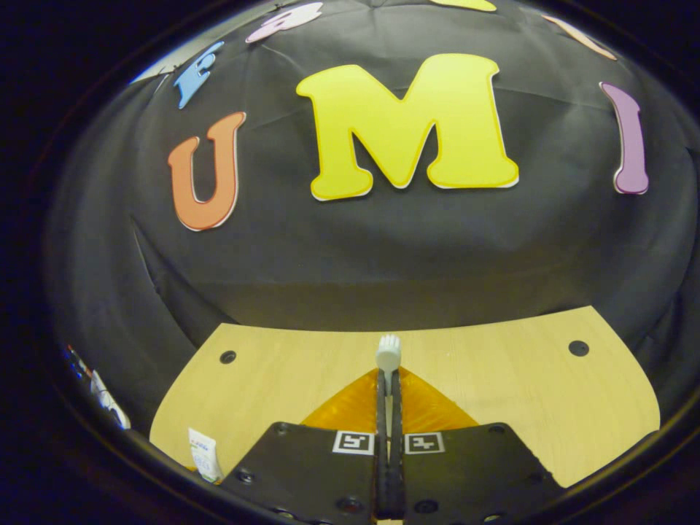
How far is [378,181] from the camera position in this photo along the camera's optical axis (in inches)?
13.98

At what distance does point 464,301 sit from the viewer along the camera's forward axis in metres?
0.41

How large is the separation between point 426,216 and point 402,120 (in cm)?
18.0

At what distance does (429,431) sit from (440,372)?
350 mm

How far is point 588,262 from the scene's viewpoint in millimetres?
300

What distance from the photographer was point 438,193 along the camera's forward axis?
0.34 meters

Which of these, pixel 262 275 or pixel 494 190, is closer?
pixel 494 190

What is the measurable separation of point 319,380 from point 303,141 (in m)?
0.48

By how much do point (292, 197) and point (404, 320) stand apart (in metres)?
0.35

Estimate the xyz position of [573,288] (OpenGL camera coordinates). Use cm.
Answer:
(46.5, -4.8, -34.2)

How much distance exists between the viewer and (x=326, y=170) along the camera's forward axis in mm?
367

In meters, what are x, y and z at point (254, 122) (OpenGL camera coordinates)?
(-0.198, 0.312, -0.370)

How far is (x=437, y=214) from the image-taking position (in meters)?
0.35

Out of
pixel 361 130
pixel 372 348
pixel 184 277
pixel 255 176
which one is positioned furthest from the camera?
pixel 184 277

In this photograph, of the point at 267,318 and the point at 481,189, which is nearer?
the point at 481,189

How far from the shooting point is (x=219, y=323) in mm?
622

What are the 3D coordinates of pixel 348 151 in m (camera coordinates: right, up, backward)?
(-0.008, 0.200, -0.346)

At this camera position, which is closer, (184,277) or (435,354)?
(435,354)

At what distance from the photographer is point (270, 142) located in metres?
0.38

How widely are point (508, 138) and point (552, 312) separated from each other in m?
0.43

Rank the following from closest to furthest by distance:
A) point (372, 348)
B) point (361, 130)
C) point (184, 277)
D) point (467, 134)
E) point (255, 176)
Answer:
1. point (467, 134)
2. point (361, 130)
3. point (255, 176)
4. point (372, 348)
5. point (184, 277)

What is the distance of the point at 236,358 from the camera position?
500 millimetres

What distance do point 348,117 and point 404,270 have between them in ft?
1.01
